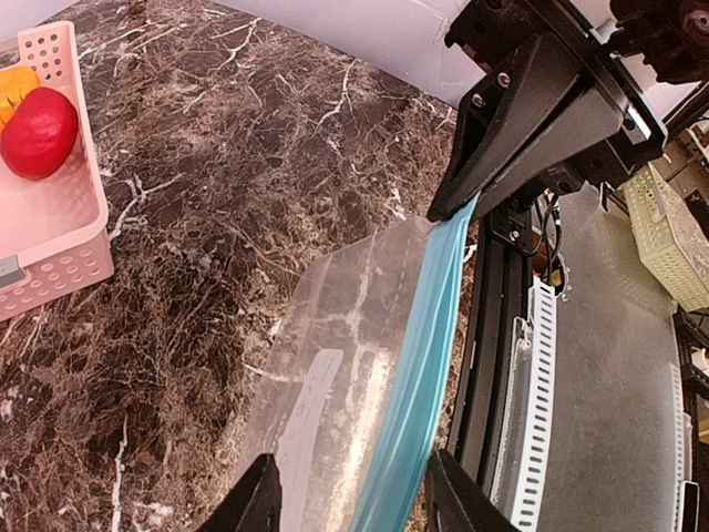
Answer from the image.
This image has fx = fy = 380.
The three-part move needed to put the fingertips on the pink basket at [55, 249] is 17.1 centimetres to the left, 2.5 centimetres up and 10.2 centimetres forward.
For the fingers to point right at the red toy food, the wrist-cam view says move up.
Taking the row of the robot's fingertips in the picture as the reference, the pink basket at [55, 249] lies above it.
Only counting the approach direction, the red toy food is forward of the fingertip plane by 18.4 centimetres.
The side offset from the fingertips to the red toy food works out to 25.2 centimetres to the left.
